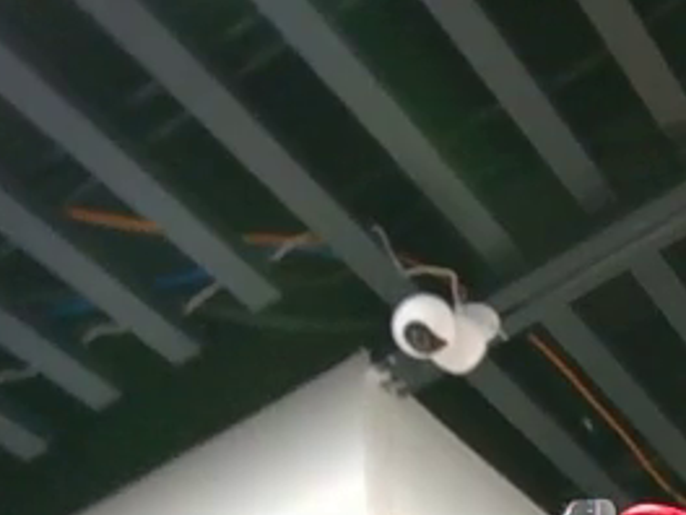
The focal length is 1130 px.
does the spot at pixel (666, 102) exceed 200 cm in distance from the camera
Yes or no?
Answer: No
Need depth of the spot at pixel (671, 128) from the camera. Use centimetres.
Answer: The depth is 131.3 cm.
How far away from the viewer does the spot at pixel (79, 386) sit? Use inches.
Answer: It's 60.4 in away.
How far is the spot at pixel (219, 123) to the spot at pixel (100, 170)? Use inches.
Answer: Looks like 5.7 in.
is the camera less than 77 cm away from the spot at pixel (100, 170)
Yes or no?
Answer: No
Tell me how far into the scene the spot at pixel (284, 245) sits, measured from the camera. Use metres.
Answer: Looks like 1.416 m.
